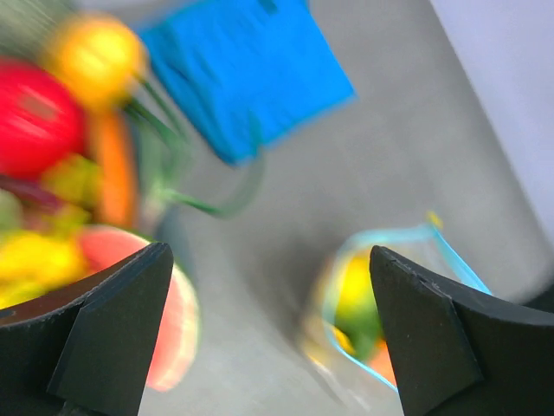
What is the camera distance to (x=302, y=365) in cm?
44.0

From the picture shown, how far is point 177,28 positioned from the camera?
41.2 centimetres

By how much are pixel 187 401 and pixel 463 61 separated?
0.733 meters

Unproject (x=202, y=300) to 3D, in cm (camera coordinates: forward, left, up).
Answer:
(40.7, 9.0, -10.8)

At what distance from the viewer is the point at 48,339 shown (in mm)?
67

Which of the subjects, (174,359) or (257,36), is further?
(257,36)

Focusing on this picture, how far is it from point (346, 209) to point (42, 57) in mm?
390

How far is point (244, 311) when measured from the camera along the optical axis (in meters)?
0.423

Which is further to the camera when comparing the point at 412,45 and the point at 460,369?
the point at 412,45

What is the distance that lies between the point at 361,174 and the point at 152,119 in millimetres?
325

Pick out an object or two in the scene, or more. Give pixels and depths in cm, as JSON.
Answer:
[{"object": "red apple", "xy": [30, 117], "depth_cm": 21.8}]

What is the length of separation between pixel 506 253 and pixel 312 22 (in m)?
0.526

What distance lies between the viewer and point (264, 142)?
45.3 cm

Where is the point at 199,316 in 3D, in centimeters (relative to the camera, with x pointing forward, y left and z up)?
(40.3, 9.3, -12.7)

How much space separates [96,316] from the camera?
8.6 cm

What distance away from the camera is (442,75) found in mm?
620

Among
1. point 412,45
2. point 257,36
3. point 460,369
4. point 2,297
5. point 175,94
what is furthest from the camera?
point 412,45

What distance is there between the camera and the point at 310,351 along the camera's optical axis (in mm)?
436
